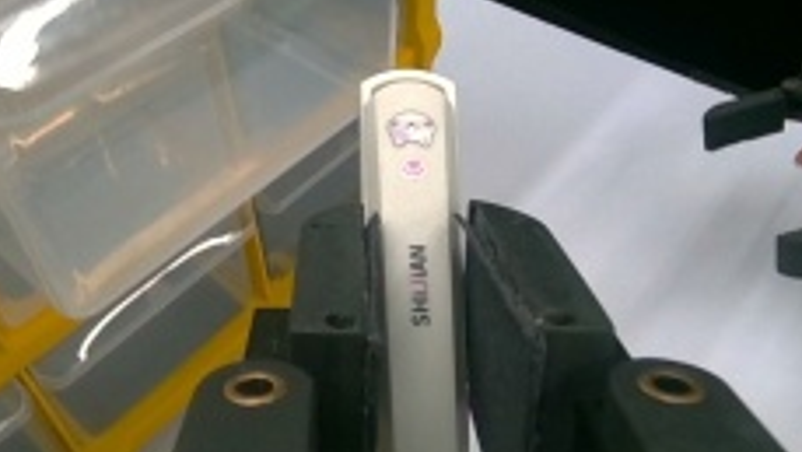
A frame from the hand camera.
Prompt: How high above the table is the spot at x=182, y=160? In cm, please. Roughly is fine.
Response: 23

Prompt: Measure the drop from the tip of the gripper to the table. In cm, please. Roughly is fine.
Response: 26

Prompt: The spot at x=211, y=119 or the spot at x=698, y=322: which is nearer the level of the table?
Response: spot at x=698, y=322

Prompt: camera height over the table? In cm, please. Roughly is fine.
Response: 35

